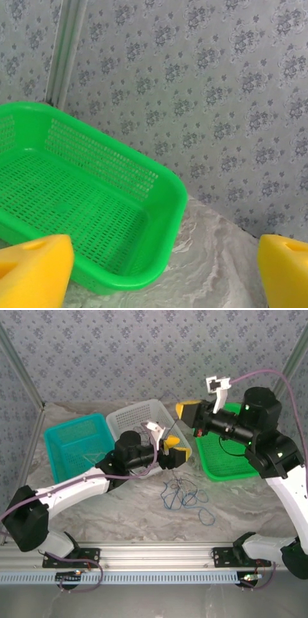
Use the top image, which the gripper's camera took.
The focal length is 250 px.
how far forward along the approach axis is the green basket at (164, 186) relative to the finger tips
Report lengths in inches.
13.6
